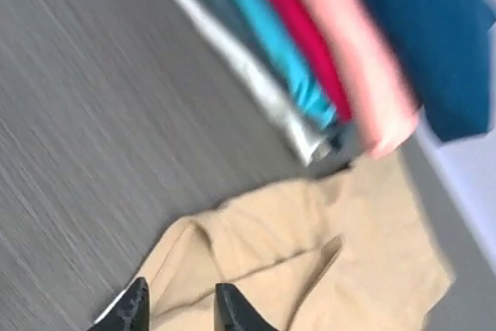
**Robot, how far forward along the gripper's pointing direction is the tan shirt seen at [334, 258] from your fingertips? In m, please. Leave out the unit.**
0.199

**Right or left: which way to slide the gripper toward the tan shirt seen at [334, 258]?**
right

